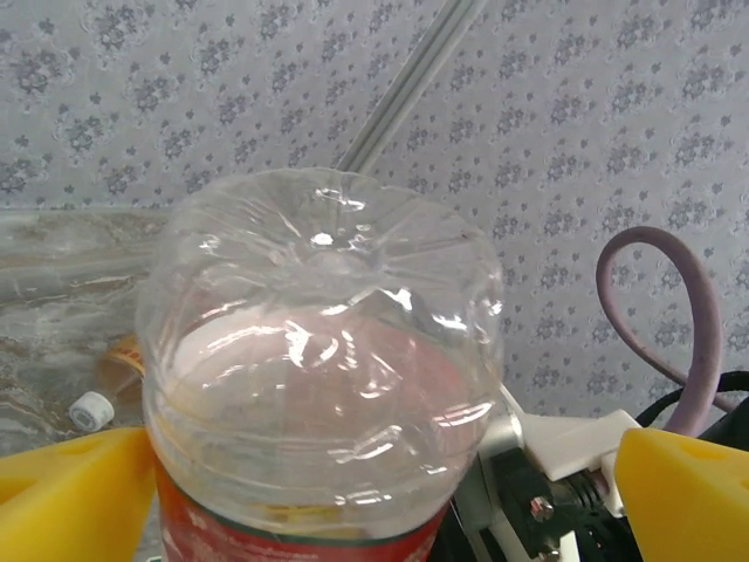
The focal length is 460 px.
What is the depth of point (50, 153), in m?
0.51
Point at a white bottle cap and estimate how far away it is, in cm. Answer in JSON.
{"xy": [91, 410], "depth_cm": 37.4}
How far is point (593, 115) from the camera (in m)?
0.68
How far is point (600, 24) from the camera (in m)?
0.65
